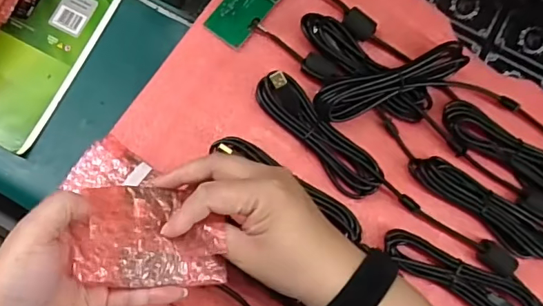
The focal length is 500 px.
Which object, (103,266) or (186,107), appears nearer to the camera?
(103,266)

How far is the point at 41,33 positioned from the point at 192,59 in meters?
0.256

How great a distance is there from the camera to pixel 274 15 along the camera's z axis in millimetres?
511

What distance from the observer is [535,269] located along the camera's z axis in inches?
20.17

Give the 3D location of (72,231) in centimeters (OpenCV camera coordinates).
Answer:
(-13.5, 5.3, 32.2)

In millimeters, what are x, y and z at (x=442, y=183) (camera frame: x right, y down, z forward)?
(156, 29, 495)

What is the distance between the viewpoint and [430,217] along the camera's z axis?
0.503 meters

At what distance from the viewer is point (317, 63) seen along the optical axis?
0.500 metres

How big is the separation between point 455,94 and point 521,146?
76 millimetres

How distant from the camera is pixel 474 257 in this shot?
0.491 meters

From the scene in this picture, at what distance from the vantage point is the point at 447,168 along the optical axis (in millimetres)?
495

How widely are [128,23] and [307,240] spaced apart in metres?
0.436

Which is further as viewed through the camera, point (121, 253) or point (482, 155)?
point (482, 155)

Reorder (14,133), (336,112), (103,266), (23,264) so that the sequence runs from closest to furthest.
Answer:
(23,264) < (103,266) < (336,112) < (14,133)

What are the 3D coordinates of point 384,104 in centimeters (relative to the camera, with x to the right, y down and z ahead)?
(10.7, -4.7, 51.0)

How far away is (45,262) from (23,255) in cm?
1.4

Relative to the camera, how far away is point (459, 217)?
1.639 feet

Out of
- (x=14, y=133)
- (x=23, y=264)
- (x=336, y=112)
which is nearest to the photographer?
(x=23, y=264)

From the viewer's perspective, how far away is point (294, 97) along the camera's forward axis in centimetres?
48.1

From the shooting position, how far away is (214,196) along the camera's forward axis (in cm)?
32.1

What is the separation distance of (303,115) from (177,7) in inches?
10.90

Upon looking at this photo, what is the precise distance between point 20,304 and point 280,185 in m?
0.176

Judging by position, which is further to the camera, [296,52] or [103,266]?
[296,52]
